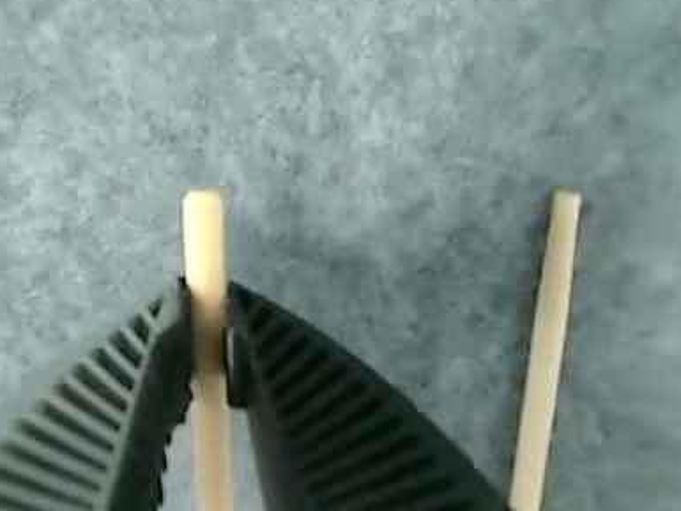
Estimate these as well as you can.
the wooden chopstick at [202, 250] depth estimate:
128mm
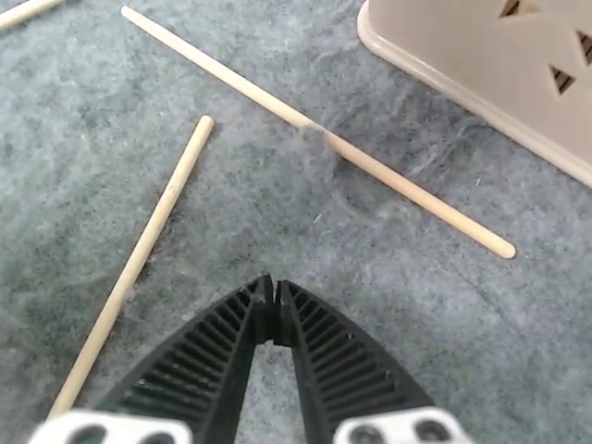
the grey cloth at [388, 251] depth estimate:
156mm
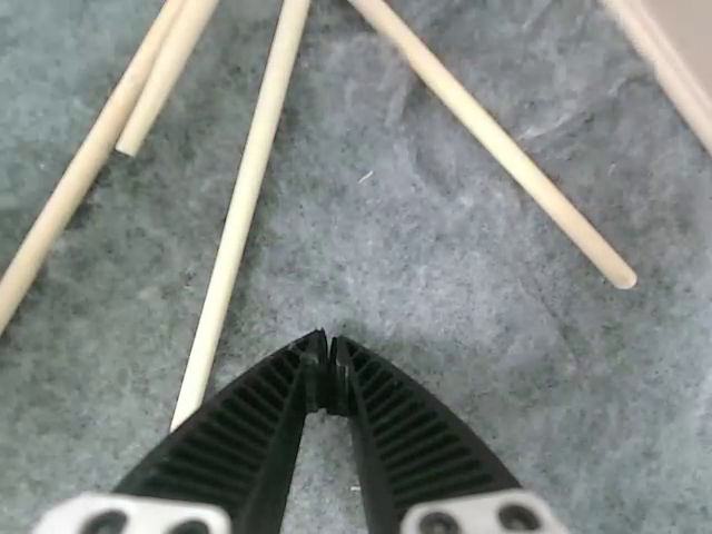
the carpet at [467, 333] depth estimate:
132mm
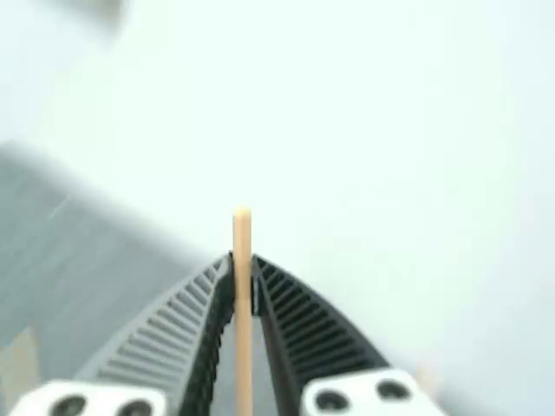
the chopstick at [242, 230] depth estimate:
129mm
